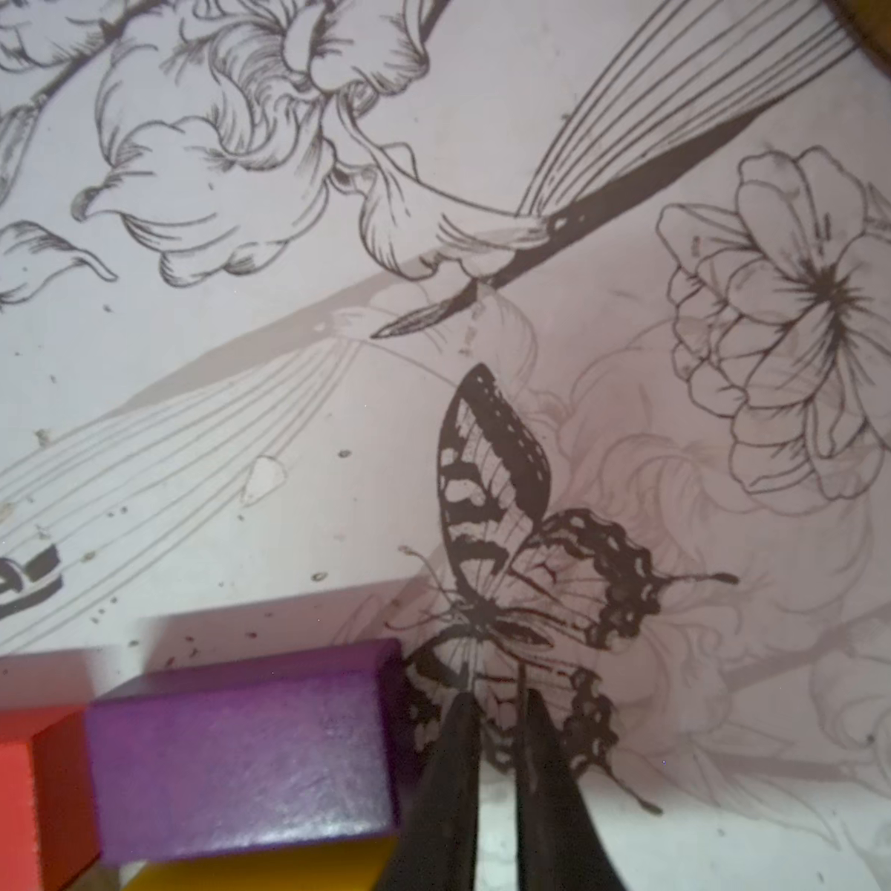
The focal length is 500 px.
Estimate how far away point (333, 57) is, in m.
0.108
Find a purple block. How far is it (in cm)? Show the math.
Position in the image: (243, 739)
Edges: (91, 774), (388, 736)
Size in pixels = √((388 − 91)² + (774 − 736)²) = 299 px
Real size ≈ 5.8 cm
Depth = focal length × real size / size in pixels = 500 × 5.8 / 299 = 9.7 cm
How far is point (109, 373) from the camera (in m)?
0.112
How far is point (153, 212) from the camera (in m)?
0.112
